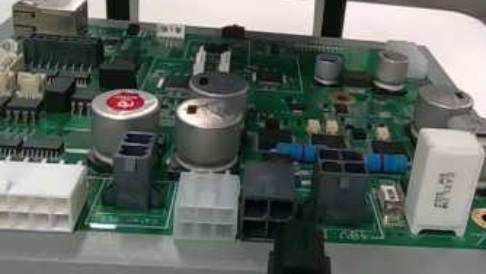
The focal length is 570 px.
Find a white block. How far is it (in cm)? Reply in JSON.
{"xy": [443, 175], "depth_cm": 13.1}
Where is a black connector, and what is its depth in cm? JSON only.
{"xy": [274, 193], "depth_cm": 13.5}
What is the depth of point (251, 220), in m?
0.13
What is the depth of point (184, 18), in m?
0.70
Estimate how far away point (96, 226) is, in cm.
13.0
